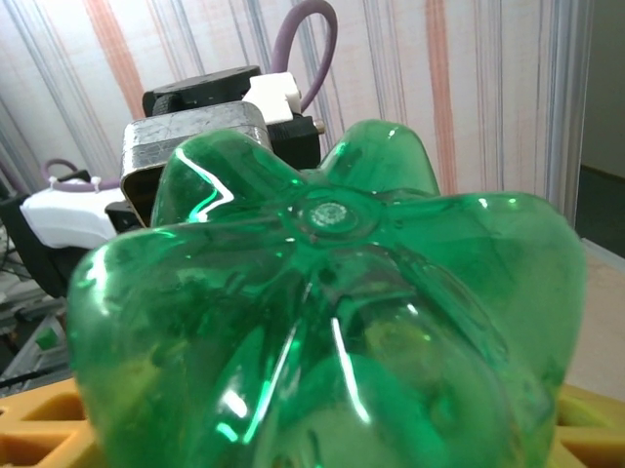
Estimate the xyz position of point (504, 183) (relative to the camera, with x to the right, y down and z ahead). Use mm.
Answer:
(410, -101, 808)

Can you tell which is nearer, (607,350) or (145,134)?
(145,134)

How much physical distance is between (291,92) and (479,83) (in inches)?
27.70

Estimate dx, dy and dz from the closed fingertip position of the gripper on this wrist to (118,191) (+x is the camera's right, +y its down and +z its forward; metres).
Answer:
(-0.160, -0.067, 0.225)

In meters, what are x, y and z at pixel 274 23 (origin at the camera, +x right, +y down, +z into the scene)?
(-0.057, -0.338, 0.621)

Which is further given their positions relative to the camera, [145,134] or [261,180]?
[145,134]

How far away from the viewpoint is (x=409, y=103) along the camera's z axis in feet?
2.326

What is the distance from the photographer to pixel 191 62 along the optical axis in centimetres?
62.5

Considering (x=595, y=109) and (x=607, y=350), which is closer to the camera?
(x=607, y=350)

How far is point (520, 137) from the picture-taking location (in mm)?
769

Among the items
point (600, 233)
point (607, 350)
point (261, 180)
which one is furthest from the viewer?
point (600, 233)

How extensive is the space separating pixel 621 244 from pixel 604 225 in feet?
0.689

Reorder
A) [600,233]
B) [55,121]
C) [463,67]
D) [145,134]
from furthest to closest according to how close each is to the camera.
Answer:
1. [600,233]
2. [463,67]
3. [55,121]
4. [145,134]

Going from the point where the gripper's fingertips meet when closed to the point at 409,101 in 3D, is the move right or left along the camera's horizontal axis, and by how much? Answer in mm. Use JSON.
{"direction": "right", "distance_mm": 183}

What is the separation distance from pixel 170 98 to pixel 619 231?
2581mm

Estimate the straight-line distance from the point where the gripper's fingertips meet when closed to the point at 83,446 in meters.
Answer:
0.051

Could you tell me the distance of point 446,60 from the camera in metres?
0.687

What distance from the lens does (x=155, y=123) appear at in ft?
0.366

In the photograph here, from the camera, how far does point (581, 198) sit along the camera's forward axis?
8.069 ft

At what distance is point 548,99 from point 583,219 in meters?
1.902

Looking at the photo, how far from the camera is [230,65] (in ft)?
2.086

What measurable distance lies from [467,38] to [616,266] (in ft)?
1.680

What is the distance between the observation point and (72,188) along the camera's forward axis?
35.4cm

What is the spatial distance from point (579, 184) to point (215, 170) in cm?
316.3

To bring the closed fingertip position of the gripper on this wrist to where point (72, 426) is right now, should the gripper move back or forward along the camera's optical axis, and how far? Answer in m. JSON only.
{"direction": "back", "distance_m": 0.033}

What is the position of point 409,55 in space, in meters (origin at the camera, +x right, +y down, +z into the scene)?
(0.175, -0.311, 0.674)

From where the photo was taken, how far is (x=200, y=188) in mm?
78
